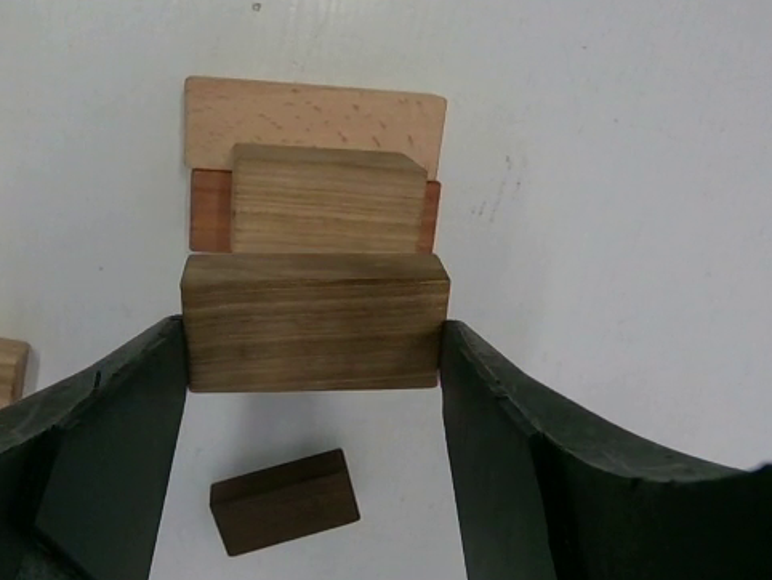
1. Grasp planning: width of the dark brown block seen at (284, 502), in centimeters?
3.2
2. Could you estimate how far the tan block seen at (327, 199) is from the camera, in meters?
0.193
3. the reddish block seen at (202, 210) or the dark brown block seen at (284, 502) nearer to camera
reddish block
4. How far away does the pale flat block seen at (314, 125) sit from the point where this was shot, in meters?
0.216
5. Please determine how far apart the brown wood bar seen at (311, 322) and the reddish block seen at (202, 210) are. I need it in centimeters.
9.5
